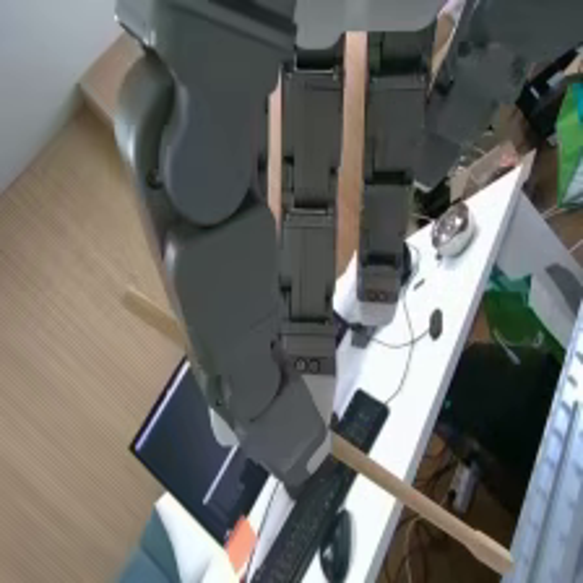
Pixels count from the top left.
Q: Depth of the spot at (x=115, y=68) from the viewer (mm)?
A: 2466 mm.
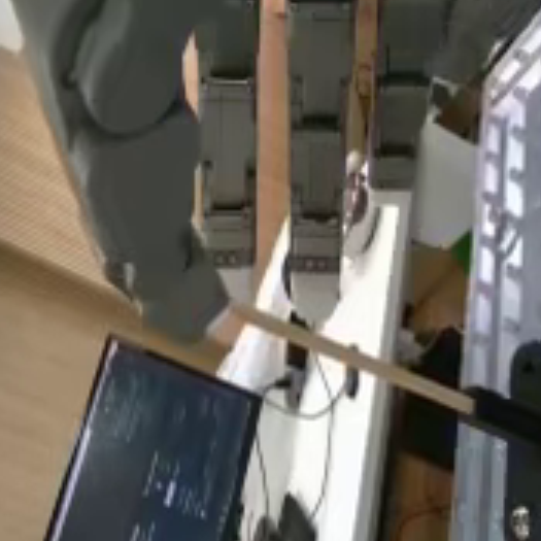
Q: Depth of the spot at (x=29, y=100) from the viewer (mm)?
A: 2552 mm.
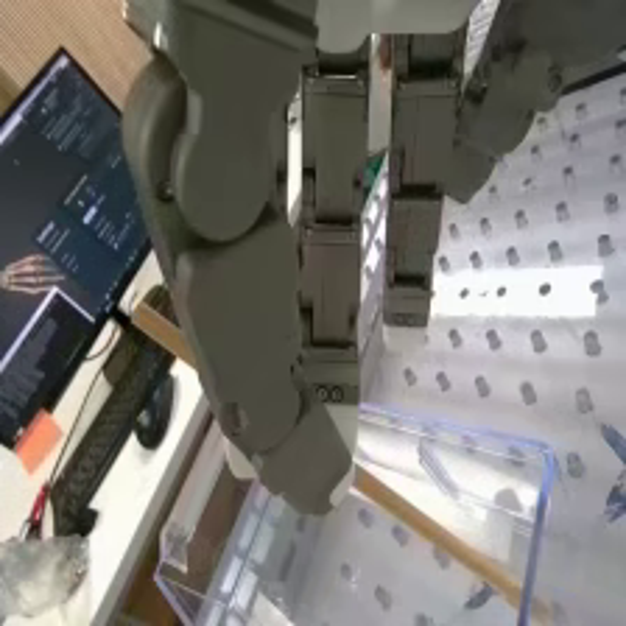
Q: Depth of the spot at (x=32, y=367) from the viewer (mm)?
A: 764 mm.
